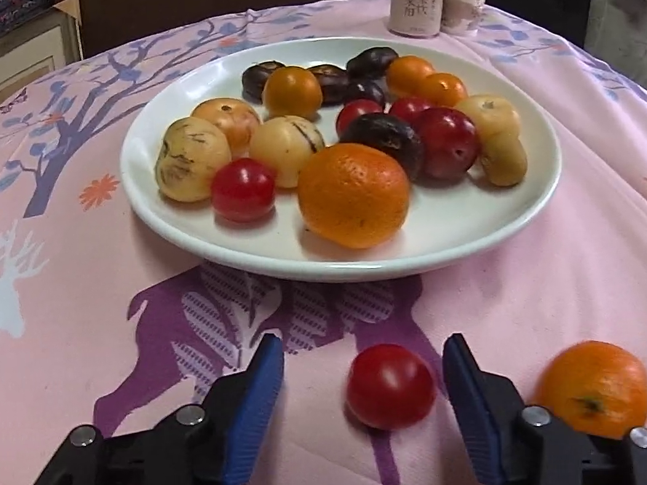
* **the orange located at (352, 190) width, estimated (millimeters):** 45
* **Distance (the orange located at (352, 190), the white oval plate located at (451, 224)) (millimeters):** 64
